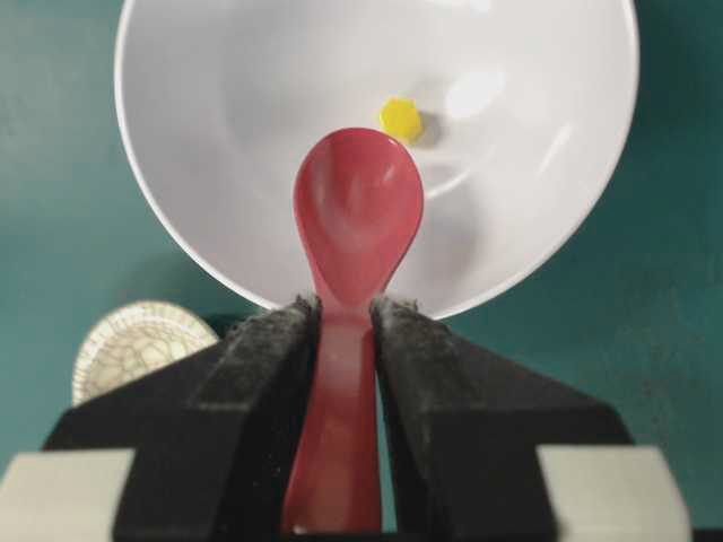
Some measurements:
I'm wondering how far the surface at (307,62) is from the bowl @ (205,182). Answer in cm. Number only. 6.0
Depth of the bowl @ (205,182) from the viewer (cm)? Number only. 23.9
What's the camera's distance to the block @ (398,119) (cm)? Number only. 24.8
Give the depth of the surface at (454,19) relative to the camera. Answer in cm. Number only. 25.5
